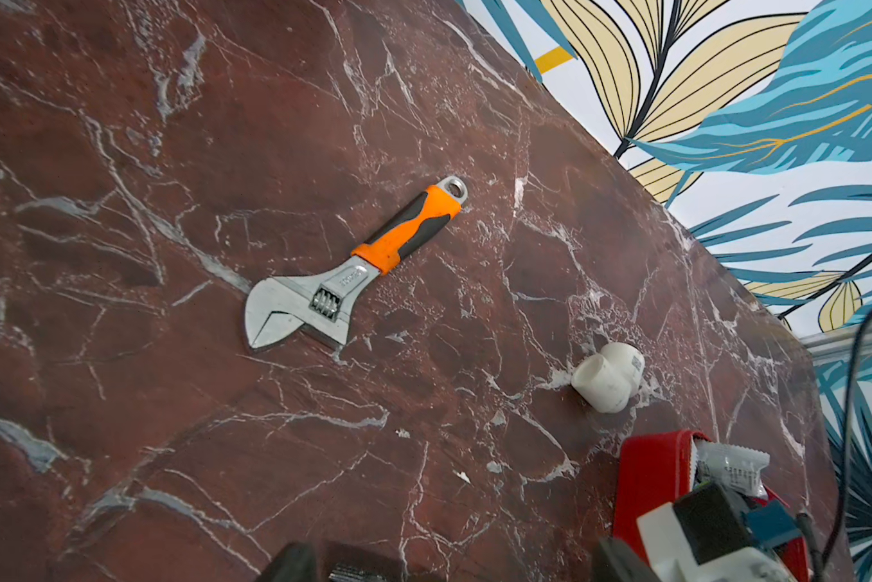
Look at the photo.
the white pipe fitting_width (centimeters) ... 4.5
farther of the white pipe fitting and the orange-handled wrench ... white pipe fitting
